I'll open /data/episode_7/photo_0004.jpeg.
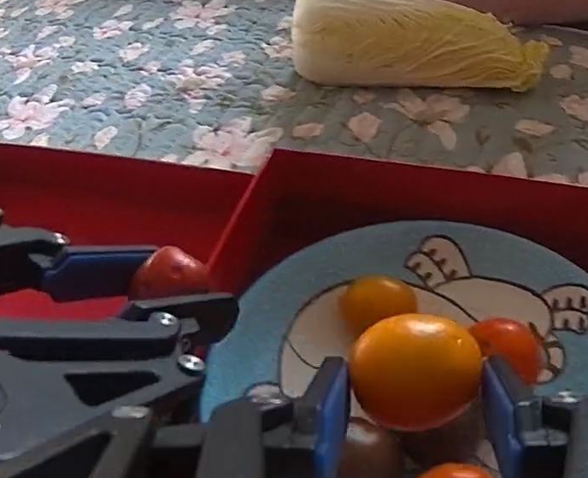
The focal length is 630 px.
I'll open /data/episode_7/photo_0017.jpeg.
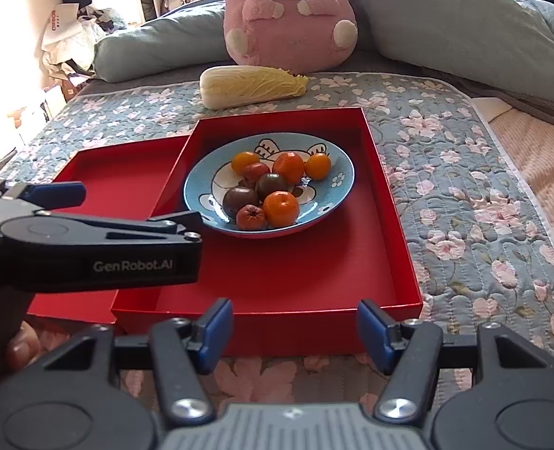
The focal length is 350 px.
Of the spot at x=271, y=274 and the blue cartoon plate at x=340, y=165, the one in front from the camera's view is the spot at x=271, y=274.
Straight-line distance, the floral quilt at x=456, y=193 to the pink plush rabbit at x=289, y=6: fifty-five centimetres.
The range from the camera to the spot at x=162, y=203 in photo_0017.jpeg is thirty-six centimetres.
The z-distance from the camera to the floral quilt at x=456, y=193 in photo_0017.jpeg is thirty-nine centimetres.
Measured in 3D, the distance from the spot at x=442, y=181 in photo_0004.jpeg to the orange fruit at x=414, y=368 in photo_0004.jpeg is twenty-one centimetres.
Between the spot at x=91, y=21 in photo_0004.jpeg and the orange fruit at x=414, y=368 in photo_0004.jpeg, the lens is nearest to the orange fruit at x=414, y=368 in photo_0004.jpeg.
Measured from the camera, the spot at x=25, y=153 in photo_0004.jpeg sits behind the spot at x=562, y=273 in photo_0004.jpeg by twelve centimetres.
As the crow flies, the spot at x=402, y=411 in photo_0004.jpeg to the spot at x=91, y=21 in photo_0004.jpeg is sixty-two centimetres.
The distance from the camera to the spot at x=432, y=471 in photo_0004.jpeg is twenty-three centimetres.
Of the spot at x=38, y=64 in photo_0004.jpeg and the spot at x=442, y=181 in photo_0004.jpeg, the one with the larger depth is the spot at x=38, y=64 in photo_0004.jpeg.
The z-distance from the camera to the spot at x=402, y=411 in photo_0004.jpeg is thirteen centimetres.
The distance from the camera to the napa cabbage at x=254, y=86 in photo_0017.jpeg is sixty-two centimetres.
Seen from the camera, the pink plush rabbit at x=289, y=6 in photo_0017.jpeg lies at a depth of sixty-six centimetres.
